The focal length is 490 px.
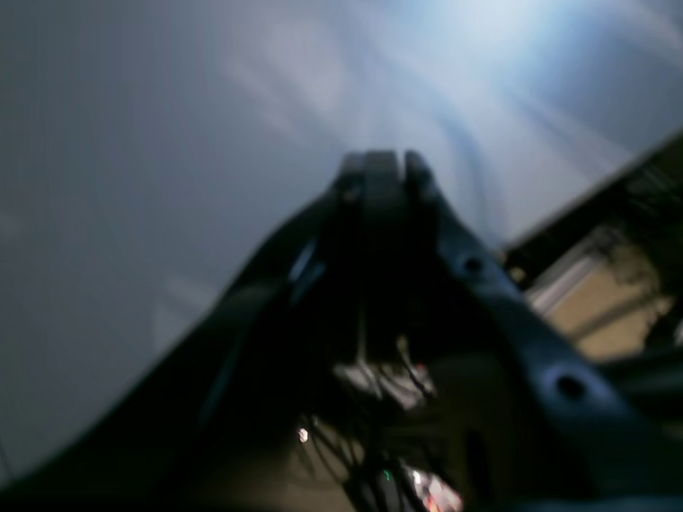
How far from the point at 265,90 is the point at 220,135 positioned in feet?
0.115

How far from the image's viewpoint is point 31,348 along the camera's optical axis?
0.700 ft

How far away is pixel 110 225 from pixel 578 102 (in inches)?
10.01

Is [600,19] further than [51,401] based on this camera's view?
Yes

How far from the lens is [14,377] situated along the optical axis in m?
0.210

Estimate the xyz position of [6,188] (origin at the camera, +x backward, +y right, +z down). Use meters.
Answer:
(-0.234, -0.151, -0.031)

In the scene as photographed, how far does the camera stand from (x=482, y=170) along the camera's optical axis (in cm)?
25.0

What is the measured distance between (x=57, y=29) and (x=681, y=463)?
1.031 ft

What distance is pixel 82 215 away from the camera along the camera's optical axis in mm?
232

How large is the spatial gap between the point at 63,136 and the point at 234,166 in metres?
0.082

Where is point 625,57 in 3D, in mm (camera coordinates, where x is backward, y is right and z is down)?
(-279, 174, -121)

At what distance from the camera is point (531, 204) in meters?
0.245

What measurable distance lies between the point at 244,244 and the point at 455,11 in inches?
7.41

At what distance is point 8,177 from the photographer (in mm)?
236

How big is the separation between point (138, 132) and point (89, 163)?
0.027 meters

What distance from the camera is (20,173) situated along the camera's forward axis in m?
0.237

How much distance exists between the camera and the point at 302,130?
25.1cm

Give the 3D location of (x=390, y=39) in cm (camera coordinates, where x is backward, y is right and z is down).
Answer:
(-27.3, 2.8, -12.3)

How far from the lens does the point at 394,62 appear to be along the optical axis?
0.268 meters
